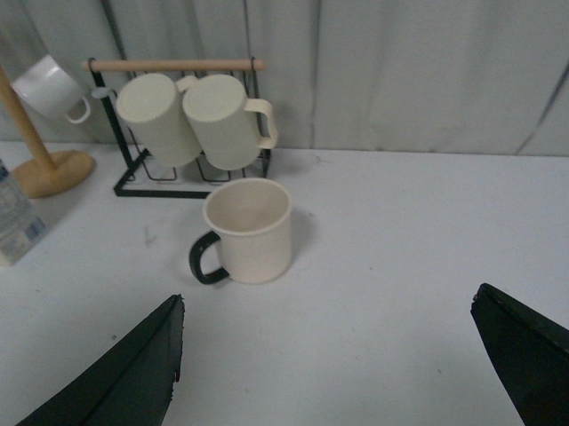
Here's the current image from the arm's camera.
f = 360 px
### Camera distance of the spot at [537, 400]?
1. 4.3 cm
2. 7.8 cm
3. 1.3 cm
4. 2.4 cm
2

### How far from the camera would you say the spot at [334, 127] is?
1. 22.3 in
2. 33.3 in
1

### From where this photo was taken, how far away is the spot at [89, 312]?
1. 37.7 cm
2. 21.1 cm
1

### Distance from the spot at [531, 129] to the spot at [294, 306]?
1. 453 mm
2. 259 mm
1

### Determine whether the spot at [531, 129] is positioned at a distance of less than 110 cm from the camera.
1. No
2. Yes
2

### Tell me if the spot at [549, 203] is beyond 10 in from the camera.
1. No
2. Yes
2

